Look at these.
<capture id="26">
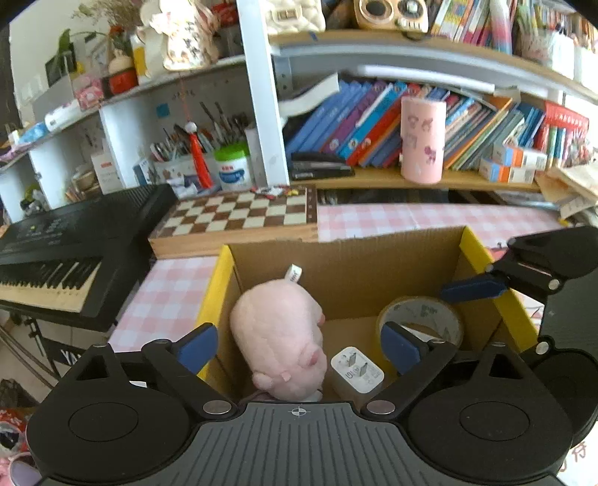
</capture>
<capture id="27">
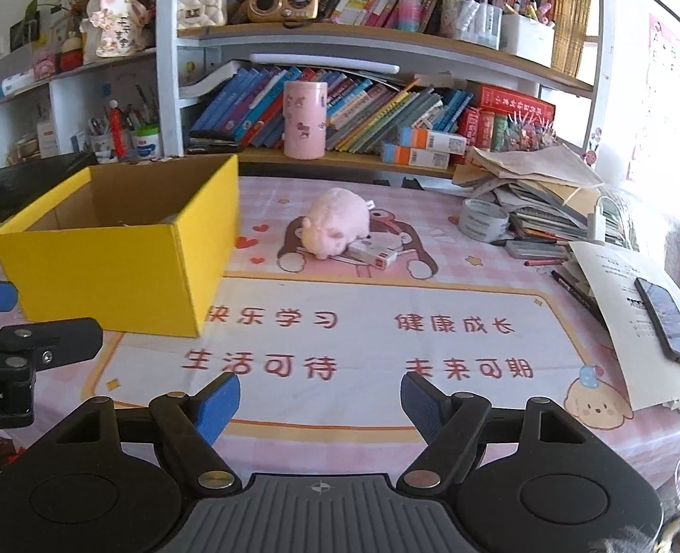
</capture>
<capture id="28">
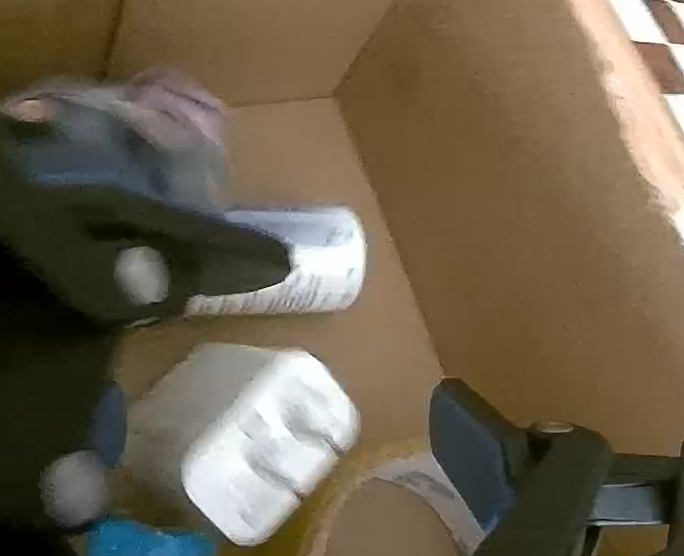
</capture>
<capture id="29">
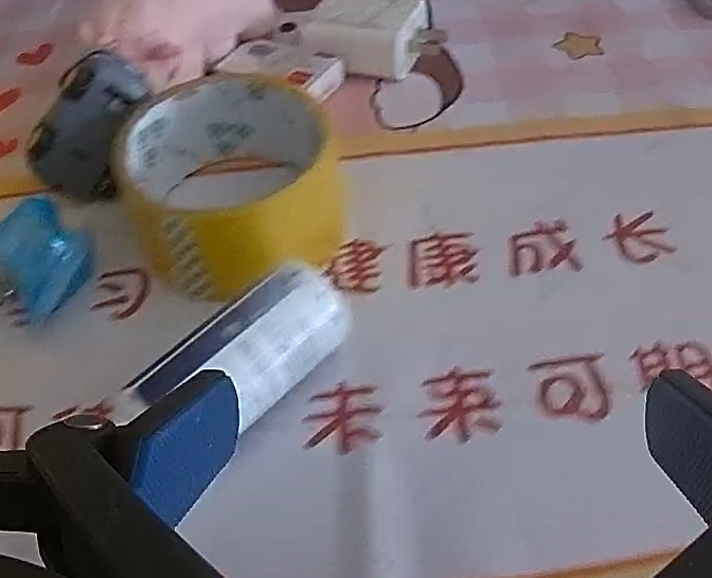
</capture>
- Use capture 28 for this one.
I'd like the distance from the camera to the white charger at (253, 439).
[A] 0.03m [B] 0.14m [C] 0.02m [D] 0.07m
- [B]
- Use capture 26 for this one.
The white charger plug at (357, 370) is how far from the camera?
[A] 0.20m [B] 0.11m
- [A]
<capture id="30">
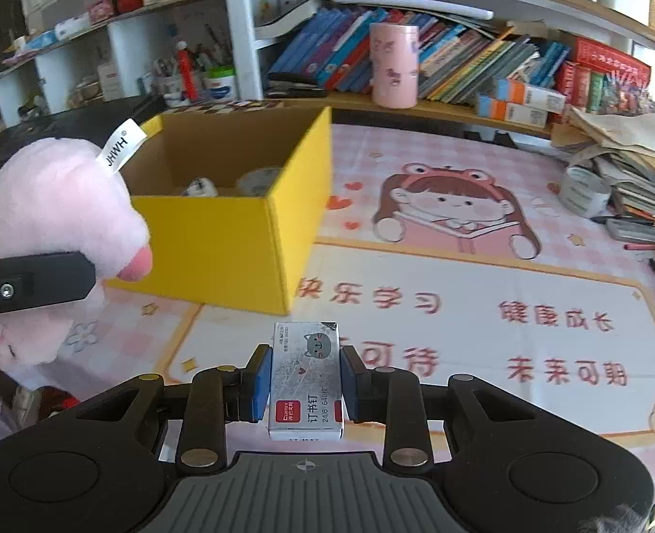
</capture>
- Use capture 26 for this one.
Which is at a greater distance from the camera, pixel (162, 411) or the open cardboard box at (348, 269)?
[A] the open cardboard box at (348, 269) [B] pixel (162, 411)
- [A]
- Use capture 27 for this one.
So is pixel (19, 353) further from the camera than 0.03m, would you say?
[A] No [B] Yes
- [B]
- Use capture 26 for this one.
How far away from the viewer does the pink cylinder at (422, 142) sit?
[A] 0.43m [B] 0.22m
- [A]
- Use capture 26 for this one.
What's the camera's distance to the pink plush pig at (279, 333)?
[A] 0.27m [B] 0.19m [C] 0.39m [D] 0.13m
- [B]
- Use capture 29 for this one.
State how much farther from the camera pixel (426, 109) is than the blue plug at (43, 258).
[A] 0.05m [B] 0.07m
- [B]
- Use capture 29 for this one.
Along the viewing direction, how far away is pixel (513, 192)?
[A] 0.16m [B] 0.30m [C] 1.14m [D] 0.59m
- [B]
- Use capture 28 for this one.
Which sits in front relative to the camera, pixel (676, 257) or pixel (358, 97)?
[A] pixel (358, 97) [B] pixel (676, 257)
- [B]
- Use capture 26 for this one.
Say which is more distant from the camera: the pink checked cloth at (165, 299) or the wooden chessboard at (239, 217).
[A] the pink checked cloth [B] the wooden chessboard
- [B]
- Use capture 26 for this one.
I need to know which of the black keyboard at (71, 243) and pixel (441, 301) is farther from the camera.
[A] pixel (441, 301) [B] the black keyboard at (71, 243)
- [B]
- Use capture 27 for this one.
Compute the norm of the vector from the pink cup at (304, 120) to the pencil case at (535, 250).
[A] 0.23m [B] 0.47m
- [B]
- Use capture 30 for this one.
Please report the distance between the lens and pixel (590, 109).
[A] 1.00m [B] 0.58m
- [B]
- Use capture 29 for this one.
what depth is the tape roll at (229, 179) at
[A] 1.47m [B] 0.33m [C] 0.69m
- [B]
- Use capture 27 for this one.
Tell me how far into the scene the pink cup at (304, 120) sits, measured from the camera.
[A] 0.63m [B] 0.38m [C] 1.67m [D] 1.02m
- [A]
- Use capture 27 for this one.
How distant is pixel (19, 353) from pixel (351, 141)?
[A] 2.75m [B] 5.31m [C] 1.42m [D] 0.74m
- [D]
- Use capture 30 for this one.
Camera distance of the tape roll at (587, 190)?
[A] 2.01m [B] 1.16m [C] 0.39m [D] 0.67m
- [C]
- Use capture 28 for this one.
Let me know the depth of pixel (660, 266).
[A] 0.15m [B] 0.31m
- [A]
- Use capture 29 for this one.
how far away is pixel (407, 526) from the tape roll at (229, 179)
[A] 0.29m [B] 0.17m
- [B]
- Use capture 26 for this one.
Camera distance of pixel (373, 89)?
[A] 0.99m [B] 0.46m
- [B]
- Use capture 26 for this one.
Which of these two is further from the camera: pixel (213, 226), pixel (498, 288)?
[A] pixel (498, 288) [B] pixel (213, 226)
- [B]
